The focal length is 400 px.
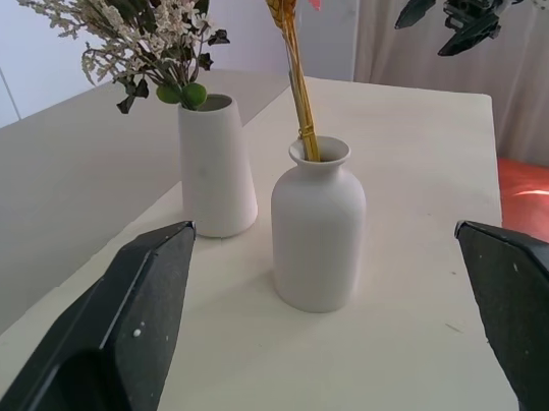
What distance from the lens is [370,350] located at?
314 millimetres

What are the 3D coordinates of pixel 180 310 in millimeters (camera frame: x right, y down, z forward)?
(-21, 24, 91)

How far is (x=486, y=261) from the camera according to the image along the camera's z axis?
8.9 cm

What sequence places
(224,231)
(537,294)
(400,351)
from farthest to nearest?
(224,231)
(400,351)
(537,294)

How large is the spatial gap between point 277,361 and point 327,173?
15.1 cm

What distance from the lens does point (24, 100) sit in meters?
0.738

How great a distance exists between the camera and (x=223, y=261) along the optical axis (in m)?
0.404

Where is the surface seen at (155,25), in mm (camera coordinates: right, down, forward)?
(-91, -137, 305)

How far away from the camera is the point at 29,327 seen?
348 millimetres

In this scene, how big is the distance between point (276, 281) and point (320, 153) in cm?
12.3

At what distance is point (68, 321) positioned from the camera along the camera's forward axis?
0.207 feet

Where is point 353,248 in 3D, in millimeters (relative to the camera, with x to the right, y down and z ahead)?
(64, 35, 320)

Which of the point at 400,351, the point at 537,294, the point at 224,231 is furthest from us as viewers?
the point at 224,231

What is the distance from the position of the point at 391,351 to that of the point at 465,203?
0.242 meters

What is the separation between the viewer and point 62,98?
808 millimetres

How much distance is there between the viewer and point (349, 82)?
848 millimetres

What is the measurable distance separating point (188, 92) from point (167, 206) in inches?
6.79

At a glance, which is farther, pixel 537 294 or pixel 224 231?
pixel 224 231

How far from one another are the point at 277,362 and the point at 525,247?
264 millimetres

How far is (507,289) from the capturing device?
79 millimetres

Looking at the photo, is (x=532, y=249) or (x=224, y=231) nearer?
(x=532, y=249)

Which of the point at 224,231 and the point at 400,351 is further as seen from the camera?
the point at 224,231

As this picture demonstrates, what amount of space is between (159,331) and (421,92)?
832 mm
